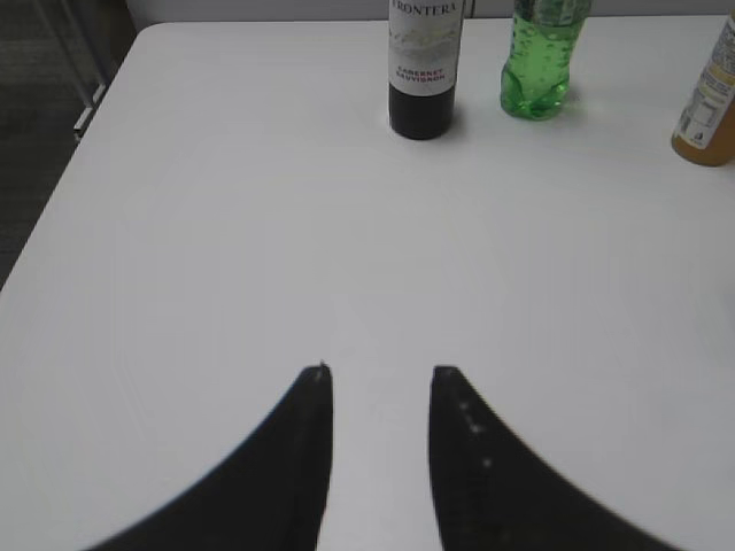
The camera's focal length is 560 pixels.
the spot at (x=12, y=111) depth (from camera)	1933 millimeters
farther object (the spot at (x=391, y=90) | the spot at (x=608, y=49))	the spot at (x=608, y=49)
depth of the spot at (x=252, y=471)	78 millimeters
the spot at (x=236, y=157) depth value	558 millimeters
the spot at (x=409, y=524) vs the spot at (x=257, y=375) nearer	the spot at (x=409, y=524)
